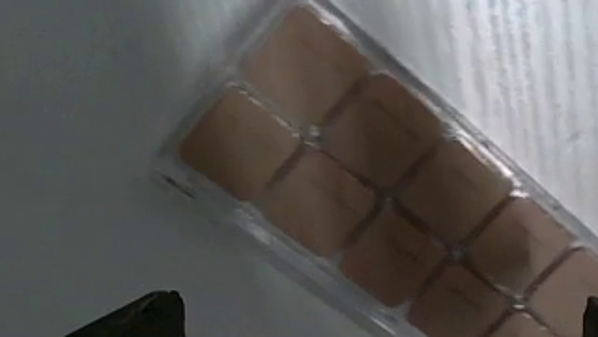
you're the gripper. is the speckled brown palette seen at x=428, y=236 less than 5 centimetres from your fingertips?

yes

